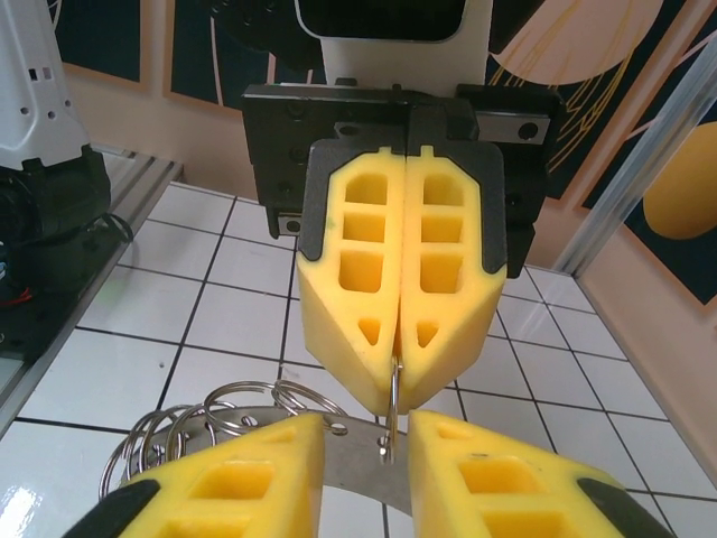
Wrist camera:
### whats closer to the camera point (370, 154) or point (267, 377)
Answer in a sentence.
Of point (370, 154) and point (267, 377), the camera is closer to point (370, 154).

### What's nearer the camera in this picture, point (513, 267) or point (448, 156)? Answer in a sentence.
Out of point (513, 267) and point (448, 156), closest to the camera is point (448, 156).

### Determine the distance from point (513, 267) to point (108, 289). Answer in a sentence.
distance from point (513, 267) to point (108, 289) is roughly 17.4 in

### ok so point (108, 289) and point (538, 25), which one is further away from the camera in this shot
Answer in a sentence.
Out of point (108, 289) and point (538, 25), the one further from the camera is point (538, 25).

### Between point (538, 25) and point (110, 61), what's the distance? Answer in a sentence.
The distance separating point (538, 25) and point (110, 61) is roughly 23.6 in.

